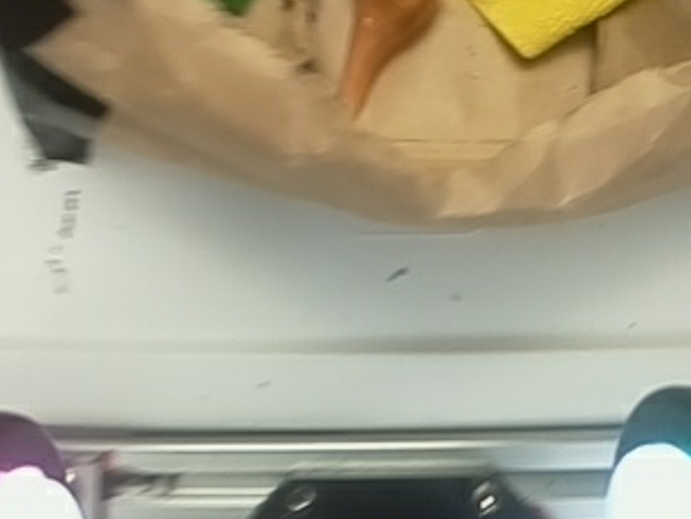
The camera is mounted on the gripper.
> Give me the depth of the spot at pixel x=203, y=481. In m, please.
It's about 0.268 m away.
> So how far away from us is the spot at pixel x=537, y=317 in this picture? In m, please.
About 0.269 m.
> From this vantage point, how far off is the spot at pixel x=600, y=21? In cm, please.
25.5 cm.
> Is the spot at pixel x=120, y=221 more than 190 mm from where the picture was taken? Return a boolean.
True
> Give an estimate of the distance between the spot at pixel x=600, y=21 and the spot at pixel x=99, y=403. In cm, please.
~22.3 cm
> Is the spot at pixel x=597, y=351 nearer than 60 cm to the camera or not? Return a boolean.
True
